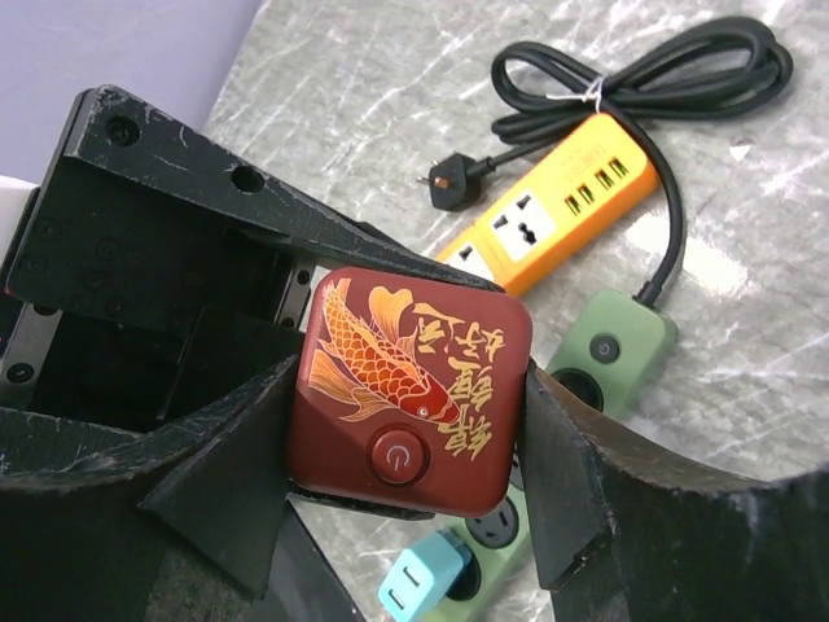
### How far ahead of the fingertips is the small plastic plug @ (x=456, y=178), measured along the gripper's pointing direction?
8.4in

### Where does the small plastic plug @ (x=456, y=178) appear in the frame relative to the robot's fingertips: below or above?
above

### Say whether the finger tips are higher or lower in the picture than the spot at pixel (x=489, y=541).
higher

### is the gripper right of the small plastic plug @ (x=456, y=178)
no

